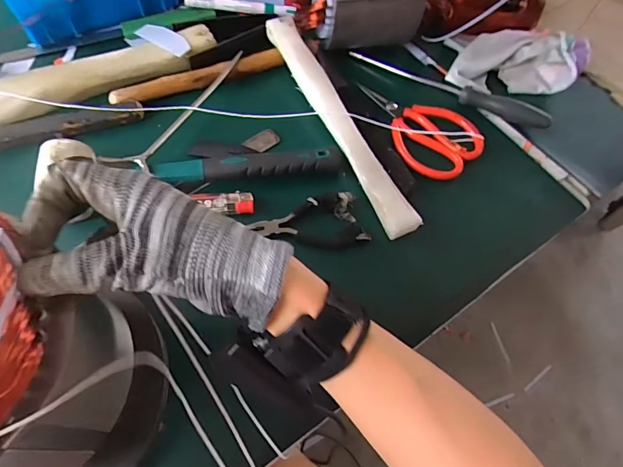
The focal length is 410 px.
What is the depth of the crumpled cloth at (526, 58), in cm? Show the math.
Opposite edges: (445, 44), (590, 50)
Real size: about 17.6 cm
Size in pixels = sqrt((590 - 445)^2 + (50 - 44)^2) = 145 px
Depth = focal length * real size / size in pixels = 410 * 17.6 / 145 = 49.8 cm
